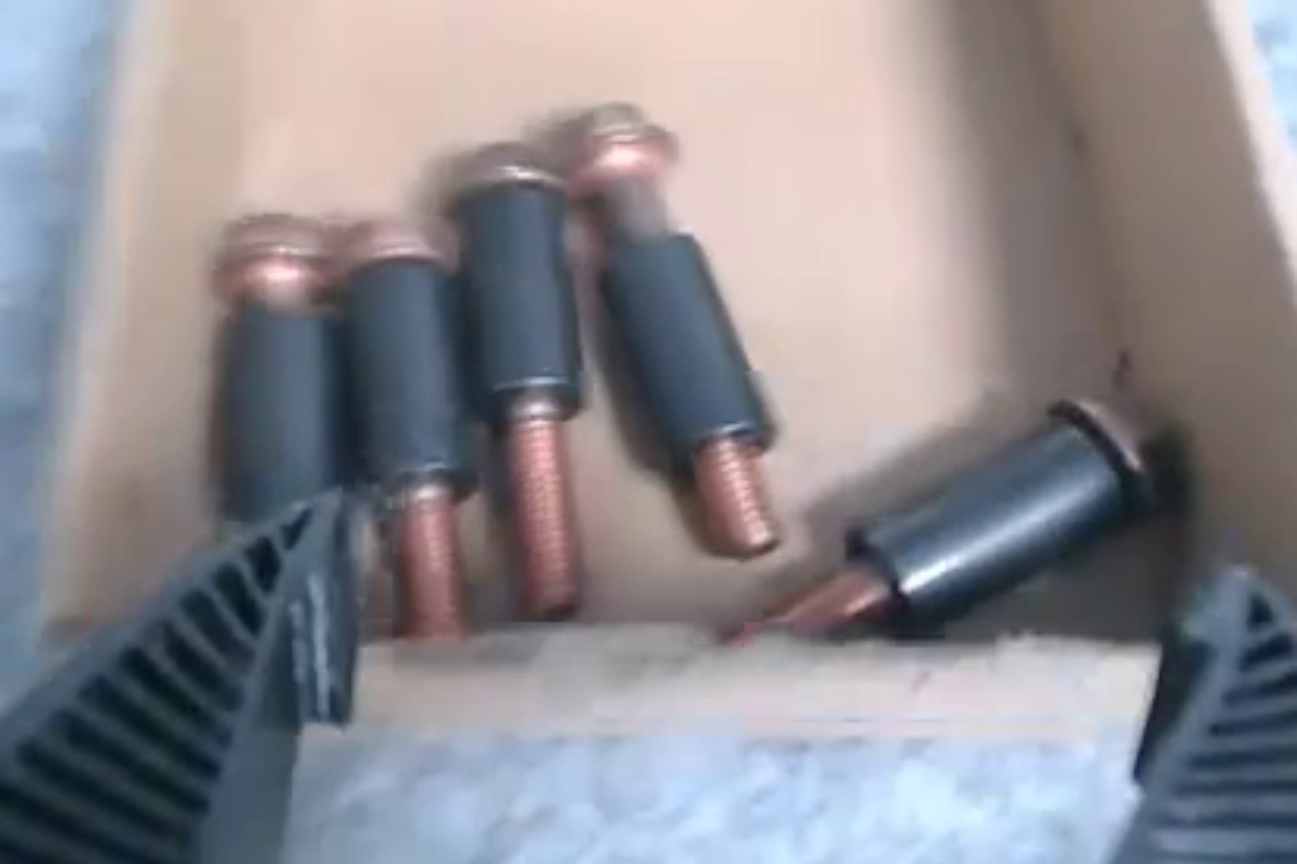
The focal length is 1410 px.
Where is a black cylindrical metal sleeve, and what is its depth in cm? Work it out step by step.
Position in the image: (670, 318)
Endpoints: (628, 369), (733, 326)
Apparent size = sqrt((733 - 628)**2 + (369 - 326)**2) = 113 px
Physical size ~ 1.7 cm
Depth = focal length * physical size / apparent size = 1410 * 1.7 / 113 = 21.2 cm
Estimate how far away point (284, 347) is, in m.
0.22
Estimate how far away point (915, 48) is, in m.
0.26
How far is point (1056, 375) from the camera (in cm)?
22.5
